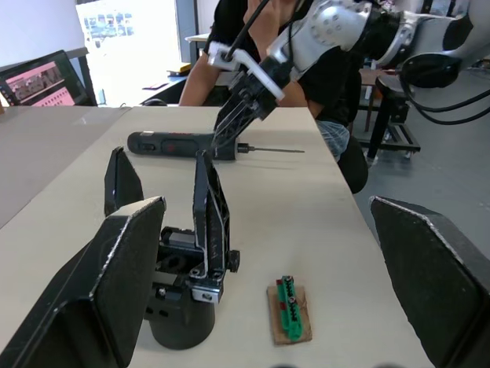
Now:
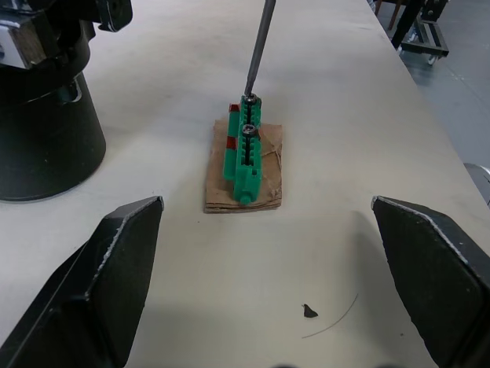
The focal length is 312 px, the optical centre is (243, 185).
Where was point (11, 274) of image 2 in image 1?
out of view
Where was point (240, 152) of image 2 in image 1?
[290, 314]
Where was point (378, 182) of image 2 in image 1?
[360, 319]
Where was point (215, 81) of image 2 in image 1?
[261, 258]
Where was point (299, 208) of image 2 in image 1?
[321, 339]
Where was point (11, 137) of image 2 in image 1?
[191, 321]
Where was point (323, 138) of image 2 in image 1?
[327, 292]
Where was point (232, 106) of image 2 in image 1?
[277, 281]
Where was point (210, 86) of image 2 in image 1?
[259, 262]
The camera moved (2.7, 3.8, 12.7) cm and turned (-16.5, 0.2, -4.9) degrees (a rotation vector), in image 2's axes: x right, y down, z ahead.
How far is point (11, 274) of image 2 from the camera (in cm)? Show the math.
Same point in image 1: out of view, so can't triangulate
Depth ~ 8.9 cm
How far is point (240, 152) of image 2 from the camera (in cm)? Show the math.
Same point in image 1: (290, 314)
Lens distortion: small
With the camera's turn undone = (290, 314) rotated by (16.5, -0.2, 4.9) degrees = (279, 221)
Parallax in y = 221 - 152 = 69 px
Pixels from centre = 221 - 185 = 36 px
Depth = (focal length * move down - pixels from centre * move ahead) / parallax = (312 * 3.8 - 36 * 12.7) / 69 = (1185.6 - 457.2) / 69 = 728.4 / 69 = 10.6 cm
